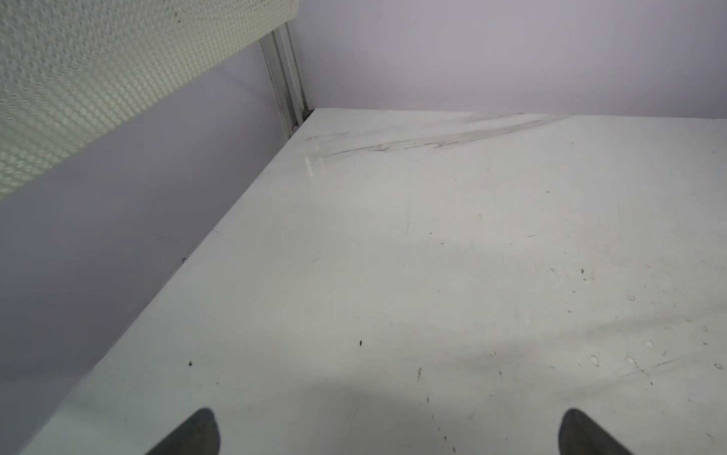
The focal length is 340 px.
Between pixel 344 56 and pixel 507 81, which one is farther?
pixel 344 56

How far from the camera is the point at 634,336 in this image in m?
0.179

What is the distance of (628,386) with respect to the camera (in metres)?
0.163

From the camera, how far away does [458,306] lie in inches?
8.44

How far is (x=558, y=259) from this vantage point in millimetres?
226

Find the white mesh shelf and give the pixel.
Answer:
[50, 71]

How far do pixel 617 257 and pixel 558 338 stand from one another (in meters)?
0.080

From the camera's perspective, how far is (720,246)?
211 millimetres

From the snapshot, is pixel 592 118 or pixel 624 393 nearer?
pixel 624 393

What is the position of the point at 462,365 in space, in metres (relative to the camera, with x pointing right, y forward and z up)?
(0.057, 0.186, -0.074)

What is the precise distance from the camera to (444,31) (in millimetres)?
378

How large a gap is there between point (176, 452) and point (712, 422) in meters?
0.222

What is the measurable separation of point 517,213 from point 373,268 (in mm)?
124

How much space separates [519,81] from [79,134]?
0.399m

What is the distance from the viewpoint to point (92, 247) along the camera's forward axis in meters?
0.257

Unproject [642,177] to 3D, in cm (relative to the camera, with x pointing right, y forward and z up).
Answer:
(23.9, 27.1, 4.0)

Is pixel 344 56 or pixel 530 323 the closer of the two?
pixel 530 323

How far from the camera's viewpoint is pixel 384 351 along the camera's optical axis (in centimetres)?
20.2
